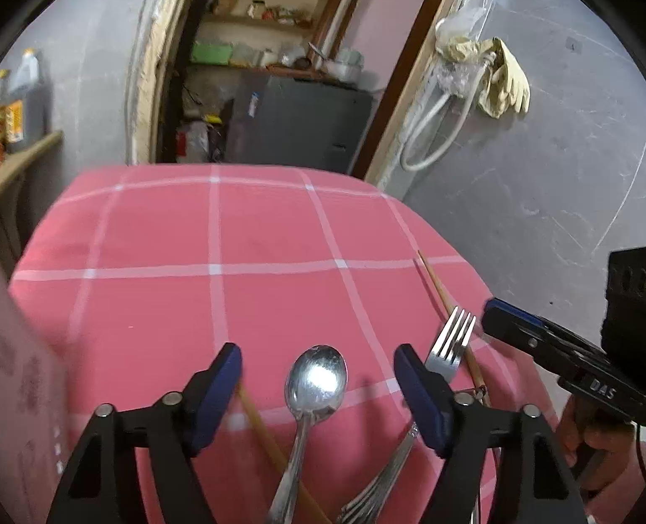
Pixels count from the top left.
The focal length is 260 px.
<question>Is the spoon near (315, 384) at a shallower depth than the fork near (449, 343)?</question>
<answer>Yes</answer>
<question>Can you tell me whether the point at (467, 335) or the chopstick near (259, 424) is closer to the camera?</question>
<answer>chopstick near (259, 424)</answer>
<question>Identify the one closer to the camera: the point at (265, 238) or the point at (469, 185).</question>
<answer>point at (265, 238)</answer>
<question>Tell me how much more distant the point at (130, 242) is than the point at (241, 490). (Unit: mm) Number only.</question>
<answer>79</answer>
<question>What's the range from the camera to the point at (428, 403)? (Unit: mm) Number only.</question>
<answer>72</answer>
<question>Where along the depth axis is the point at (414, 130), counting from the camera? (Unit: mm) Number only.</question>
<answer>634</answer>
